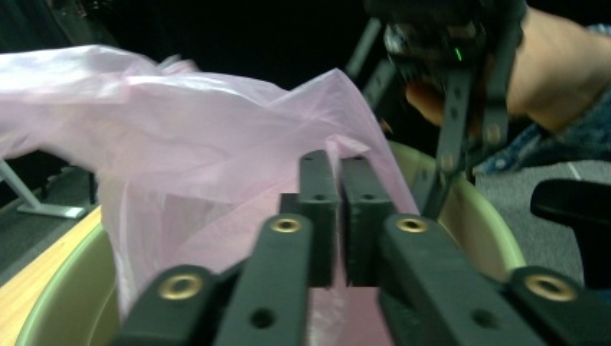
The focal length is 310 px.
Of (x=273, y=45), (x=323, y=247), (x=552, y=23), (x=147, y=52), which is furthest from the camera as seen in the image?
(x=147, y=52)

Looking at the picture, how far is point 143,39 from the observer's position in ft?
4.288

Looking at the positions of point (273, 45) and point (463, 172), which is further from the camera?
point (273, 45)

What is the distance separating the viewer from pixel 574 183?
429 millimetres

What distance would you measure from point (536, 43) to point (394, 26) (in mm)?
104

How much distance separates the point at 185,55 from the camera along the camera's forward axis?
4.210 ft

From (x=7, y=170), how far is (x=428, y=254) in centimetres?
228.5

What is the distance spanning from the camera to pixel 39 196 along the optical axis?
75.25 inches

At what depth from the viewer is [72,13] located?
1.182 m

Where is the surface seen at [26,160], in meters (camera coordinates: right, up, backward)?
(-1.724, 0.079, -1.917)

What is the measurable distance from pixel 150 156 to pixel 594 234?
1.626 feet

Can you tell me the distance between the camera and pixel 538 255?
1.111m

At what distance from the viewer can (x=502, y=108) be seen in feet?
0.446

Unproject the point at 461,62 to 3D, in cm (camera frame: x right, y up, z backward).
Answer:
(7.2, 5.1, -14.3)

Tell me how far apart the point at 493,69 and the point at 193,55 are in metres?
1.326

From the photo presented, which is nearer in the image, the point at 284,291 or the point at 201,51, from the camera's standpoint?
the point at 284,291

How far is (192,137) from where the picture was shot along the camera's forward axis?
141 mm

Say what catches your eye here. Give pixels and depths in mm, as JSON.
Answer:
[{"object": "bag", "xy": [216, 144], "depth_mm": 142}]
